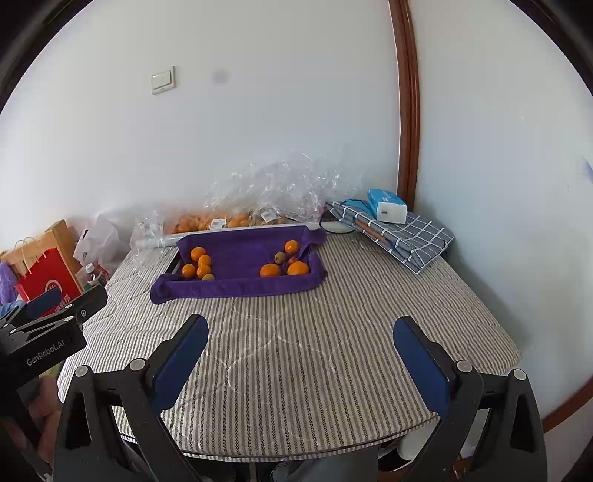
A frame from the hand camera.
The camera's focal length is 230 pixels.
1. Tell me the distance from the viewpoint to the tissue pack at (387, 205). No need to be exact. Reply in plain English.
The distance from the camera to the tissue pack at (387, 205) comes out to 57 centimetres.
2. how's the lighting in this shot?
fairly bright and even
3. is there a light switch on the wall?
yes, there's a pale switch up on the wall to the left.
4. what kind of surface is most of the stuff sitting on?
it's on a surface covered with a striped, quilted-looking cloth, up against a white wall.
